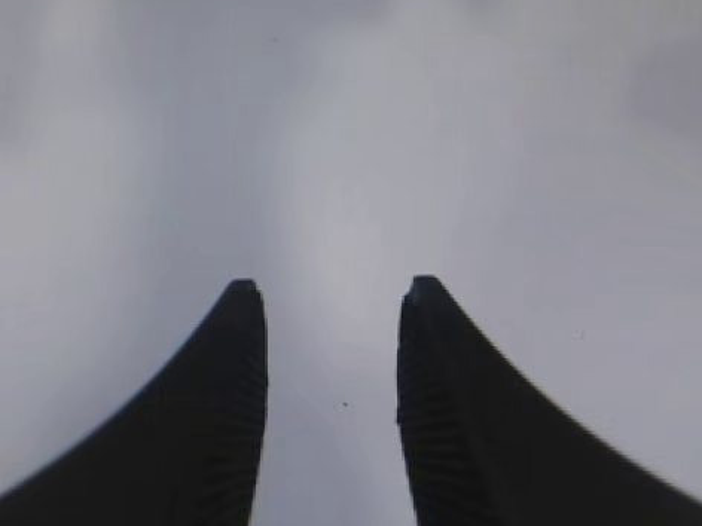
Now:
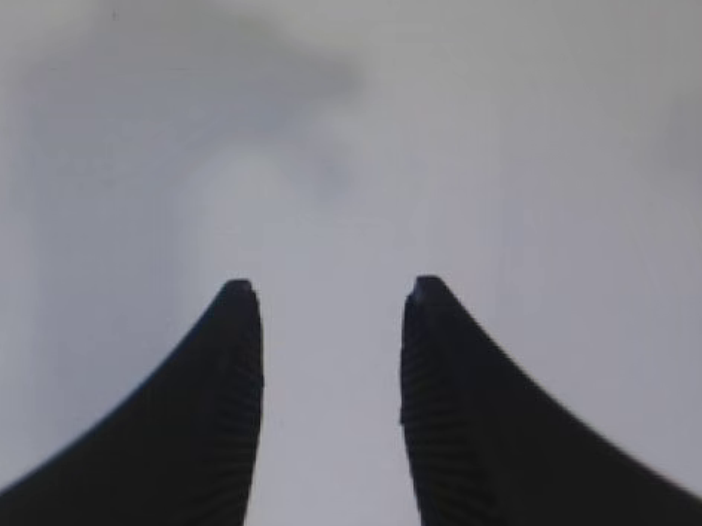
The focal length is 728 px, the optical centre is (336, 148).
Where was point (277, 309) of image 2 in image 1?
[469, 248]
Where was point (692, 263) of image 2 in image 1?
out of view
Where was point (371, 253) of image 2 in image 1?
[611, 200]
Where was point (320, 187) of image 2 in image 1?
[564, 99]
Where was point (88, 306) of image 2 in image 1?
[230, 198]
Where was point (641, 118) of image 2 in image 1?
out of view
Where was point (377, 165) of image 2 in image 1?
[652, 81]
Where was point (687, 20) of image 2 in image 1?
out of view
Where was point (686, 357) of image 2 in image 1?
out of view
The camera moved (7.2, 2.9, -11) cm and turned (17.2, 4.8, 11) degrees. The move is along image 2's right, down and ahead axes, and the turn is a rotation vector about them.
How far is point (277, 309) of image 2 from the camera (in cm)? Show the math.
Match in image 1: (469, 248)
Lens distortion: small
With the camera's turn undone = (469, 248) rotated by (-17.2, -4.8, -11) degrees = (455, 459)
Disparity in x = 455 - 277 = 178 px
Pixels from centre = 455 - 336 = 119 px
Depth = (focal length * move right - pixels from centre * move ahead) / disparity = (728 * 7.2 - 119 * (-11)) / 178 = (5241.6 - (-1309)) / 178 = 6550.6 / 178 = 36.8 cm
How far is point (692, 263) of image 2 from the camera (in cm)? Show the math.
Match in image 1: out of view, so can't triangulate
Estimated depth ~ 39.0 cm
